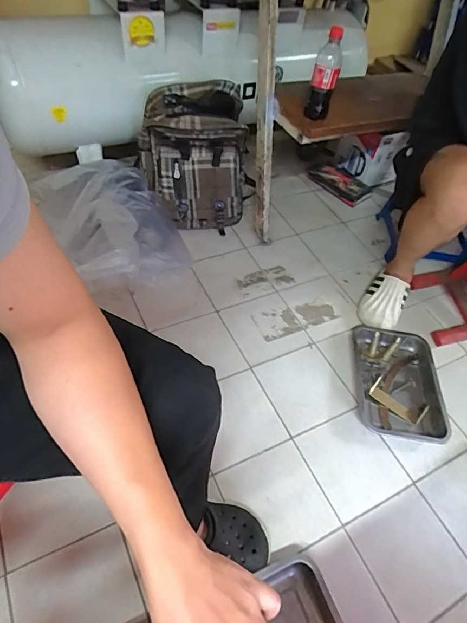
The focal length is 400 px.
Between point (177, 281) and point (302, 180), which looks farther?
point (302, 180)

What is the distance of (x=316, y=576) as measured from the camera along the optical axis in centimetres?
71.4

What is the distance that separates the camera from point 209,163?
115.0 centimetres

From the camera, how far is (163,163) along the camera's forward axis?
1.146 m

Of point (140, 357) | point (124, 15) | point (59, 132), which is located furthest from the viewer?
point (59, 132)

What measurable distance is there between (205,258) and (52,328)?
870 millimetres

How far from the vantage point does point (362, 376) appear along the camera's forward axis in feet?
3.349

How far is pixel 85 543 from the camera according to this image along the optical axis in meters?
0.733

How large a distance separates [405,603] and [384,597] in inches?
1.45

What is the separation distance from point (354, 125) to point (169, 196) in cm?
52.8

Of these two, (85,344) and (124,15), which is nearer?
(85,344)

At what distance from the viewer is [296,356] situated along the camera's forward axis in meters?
1.039

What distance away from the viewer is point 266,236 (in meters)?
1.270

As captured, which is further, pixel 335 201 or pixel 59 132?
pixel 335 201

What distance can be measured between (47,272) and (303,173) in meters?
1.321

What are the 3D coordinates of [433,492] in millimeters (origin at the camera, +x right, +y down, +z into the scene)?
(429, 389, 869)

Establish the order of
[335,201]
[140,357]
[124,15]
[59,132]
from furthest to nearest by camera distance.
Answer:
1. [335,201]
2. [59,132]
3. [124,15]
4. [140,357]

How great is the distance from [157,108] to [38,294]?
881 mm

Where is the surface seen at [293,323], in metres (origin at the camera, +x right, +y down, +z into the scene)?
(0.165, 0.034, 1.112)

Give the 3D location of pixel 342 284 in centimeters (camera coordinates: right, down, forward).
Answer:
(32.7, -8.2, 121.2)

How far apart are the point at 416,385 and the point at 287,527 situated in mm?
481

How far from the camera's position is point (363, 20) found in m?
1.153

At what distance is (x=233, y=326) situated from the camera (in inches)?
42.47
